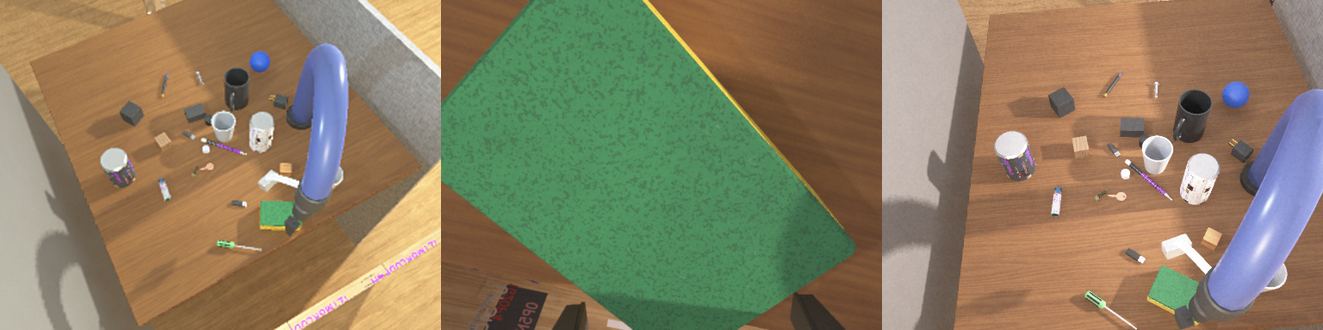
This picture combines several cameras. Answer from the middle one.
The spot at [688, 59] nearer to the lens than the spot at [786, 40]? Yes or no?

Yes.

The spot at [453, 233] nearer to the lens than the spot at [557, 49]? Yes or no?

No.

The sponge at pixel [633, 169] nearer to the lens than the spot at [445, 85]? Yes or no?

Yes.

